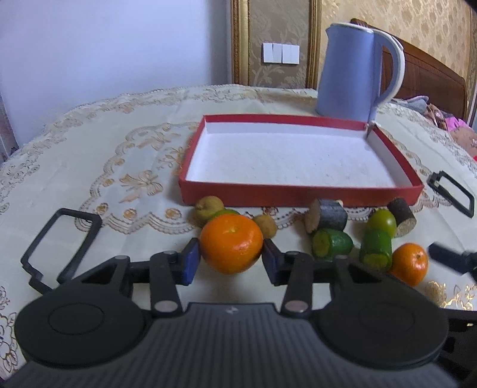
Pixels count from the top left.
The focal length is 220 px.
Query: Between the blue kettle and the image centre, which has the smaller pixel x-coordinate, the object or the centre?
Result: the centre
Query: A point one quarter of the way from the smaller orange at 231,240 toward the blue kettle lies on which side of the smaller orange at 231,240, left or right?
Result: right
Query: Is the sign of range_to(the smaller orange at 231,240) minus range_to(the blue kettle) positive or negative?
Result: negative
Query: If objects were handed over in order from the top of the image to the bottom, which of the smaller orange at 231,240 or the blue kettle would be handed over last?
Result: the smaller orange
Query: If the blue kettle were picked up and set down right beside the smaller orange at 231,240, would it have moved mostly away from the camera or toward the camera?
Result: toward the camera
